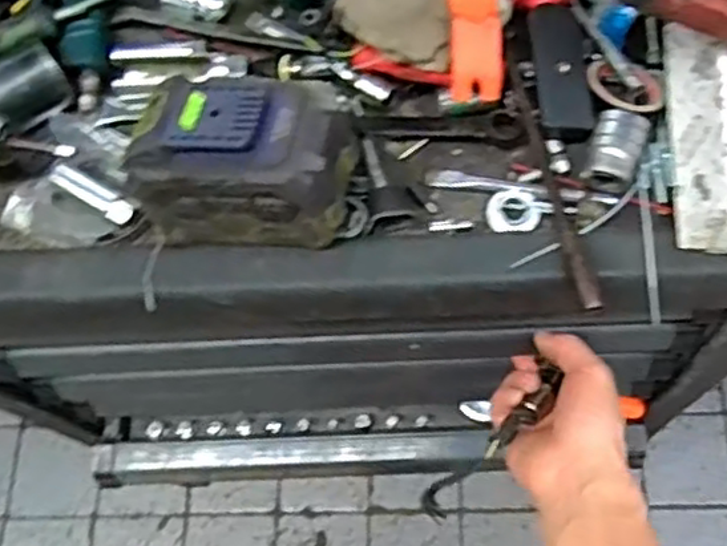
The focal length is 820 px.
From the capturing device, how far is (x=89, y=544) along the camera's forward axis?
4.755ft

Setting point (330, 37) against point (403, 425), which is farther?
point (403, 425)

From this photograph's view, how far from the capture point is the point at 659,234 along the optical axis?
499 millimetres

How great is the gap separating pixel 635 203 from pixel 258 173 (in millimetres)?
240

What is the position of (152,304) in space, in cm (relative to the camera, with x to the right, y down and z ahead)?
(-12.7, 1.9, 51.6)

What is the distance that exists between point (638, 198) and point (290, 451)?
490 mm

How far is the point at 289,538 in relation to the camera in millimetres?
1405

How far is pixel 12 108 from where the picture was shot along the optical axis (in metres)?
0.561

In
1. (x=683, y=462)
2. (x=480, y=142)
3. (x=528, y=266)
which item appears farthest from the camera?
(x=683, y=462)

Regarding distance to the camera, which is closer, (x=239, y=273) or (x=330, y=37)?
(x=239, y=273)

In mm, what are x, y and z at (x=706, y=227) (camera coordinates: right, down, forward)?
(198, -26, 459)

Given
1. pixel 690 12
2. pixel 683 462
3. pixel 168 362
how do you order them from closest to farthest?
pixel 690 12 < pixel 168 362 < pixel 683 462

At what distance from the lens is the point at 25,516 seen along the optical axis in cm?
148.1

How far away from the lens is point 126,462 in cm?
86.6

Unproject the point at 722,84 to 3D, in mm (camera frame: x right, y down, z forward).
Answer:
(207, -109, 456)

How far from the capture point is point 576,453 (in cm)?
53.6

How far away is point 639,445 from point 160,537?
0.905 m

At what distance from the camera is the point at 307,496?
4.667ft

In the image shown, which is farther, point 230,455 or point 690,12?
point 230,455

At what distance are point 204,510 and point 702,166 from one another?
1.169 meters

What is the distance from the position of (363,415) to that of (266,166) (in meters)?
0.477

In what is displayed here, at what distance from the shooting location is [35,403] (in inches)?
29.76

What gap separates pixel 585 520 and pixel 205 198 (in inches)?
11.56
